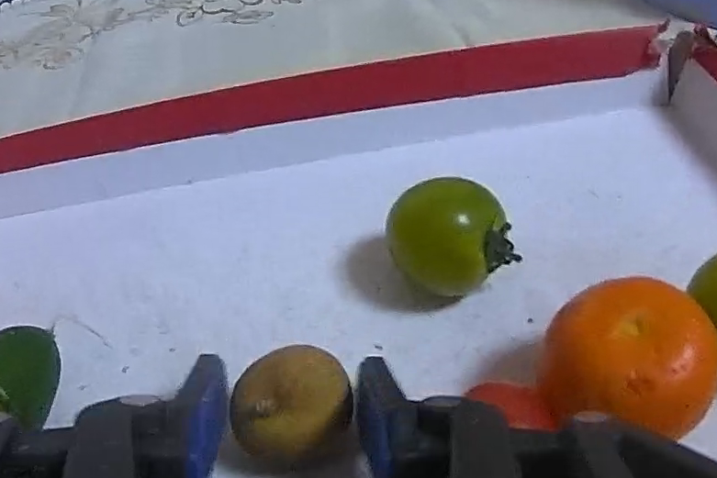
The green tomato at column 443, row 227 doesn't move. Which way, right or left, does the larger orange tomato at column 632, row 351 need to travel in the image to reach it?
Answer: left
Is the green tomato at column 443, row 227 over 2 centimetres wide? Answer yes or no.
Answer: Yes.
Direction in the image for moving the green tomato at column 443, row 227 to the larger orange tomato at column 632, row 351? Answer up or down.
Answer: down
